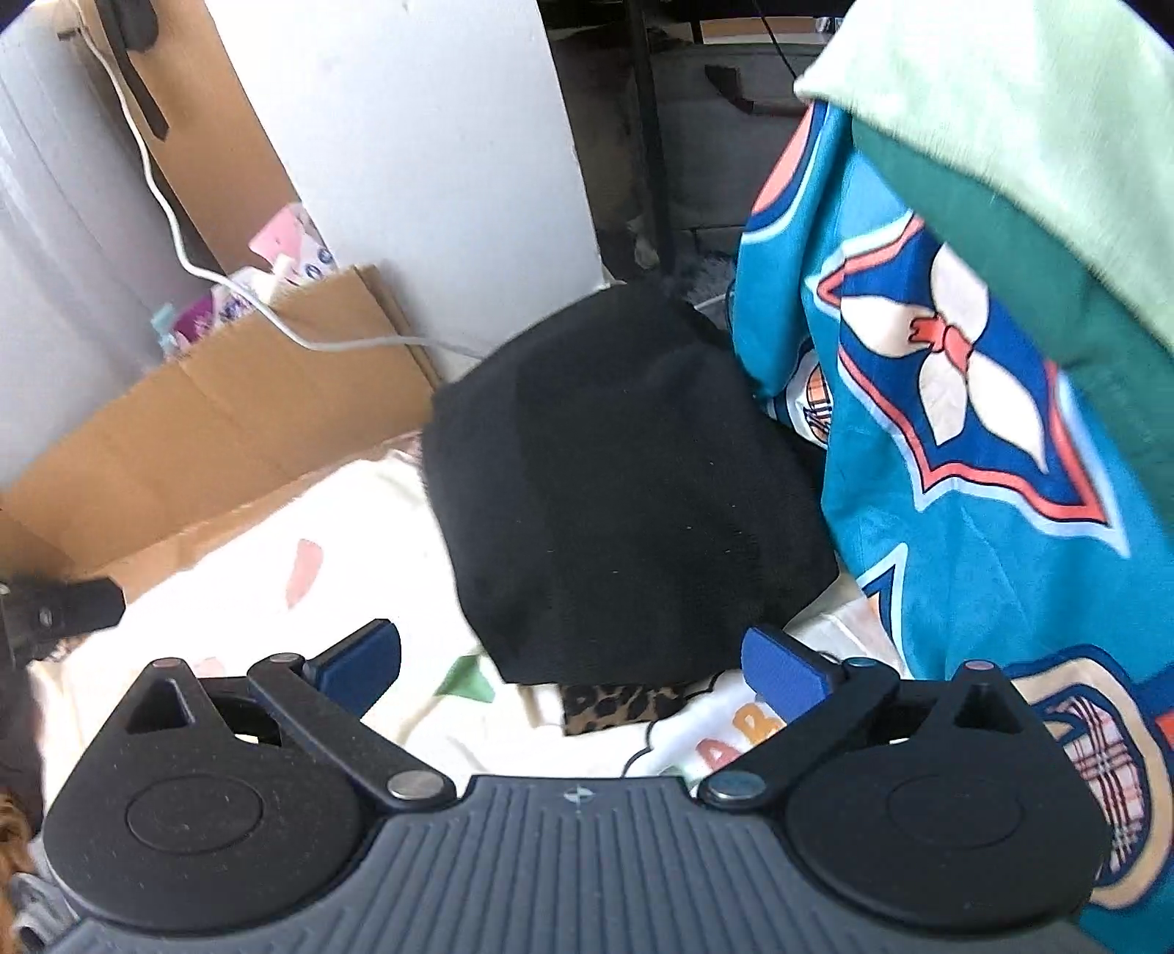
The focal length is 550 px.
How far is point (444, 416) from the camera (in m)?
0.443
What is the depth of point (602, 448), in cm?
39.9
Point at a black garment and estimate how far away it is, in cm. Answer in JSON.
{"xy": [625, 514], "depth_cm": 37.9}
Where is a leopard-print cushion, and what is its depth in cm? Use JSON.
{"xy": [588, 707], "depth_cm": 38.3}
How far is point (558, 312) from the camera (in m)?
0.491
